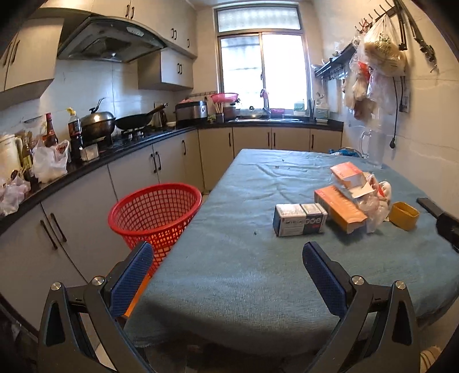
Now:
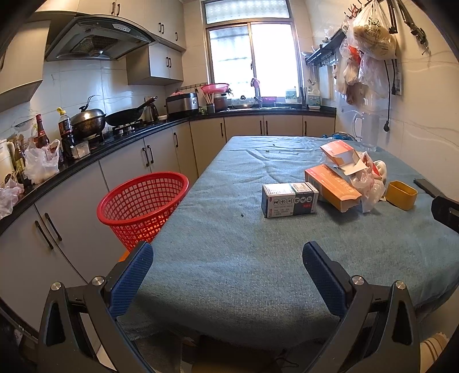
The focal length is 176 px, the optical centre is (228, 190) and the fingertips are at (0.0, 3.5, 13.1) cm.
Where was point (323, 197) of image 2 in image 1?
[331, 218]
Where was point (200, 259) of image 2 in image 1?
[215, 274]
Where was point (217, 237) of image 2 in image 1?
[230, 254]
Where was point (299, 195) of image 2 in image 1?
[309, 217]
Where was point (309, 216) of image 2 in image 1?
[317, 236]
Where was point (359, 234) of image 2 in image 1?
[363, 254]
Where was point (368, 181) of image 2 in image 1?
[373, 204]
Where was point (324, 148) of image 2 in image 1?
[334, 170]
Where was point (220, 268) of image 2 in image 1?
[235, 284]
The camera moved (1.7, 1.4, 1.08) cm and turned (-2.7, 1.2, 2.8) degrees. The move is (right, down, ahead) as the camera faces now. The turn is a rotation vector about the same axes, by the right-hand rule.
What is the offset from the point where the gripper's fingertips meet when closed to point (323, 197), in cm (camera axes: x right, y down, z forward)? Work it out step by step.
Match in image 1: (331, 218)
Lens distortion: too large to triangulate
Estimated depth ≈ 25.1 cm
Right of the camera ≈ 15.1 cm
Down from the camera ≈ 1.1 cm
Offset = (right, down, depth) - fingertips = (15.1, 1.1, 25.1) - (0.0, 3.5, 13.1) = (15.1, -2.4, 12.0) cm
Between the fingers? no
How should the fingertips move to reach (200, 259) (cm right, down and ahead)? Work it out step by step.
Match in image 1: (215, 274)
Lens distortion: too large to triangulate
Estimated depth ≈ 18.0 cm
Right of the camera ≈ -3.1 cm
Down from the camera ≈ 7.5 cm
Offset = (right, down, depth) - fingertips = (-3.1, 7.5, 18.0) - (0.0, 3.5, 13.1) = (-3.1, 4.0, 4.9) cm
Between the fingers? no
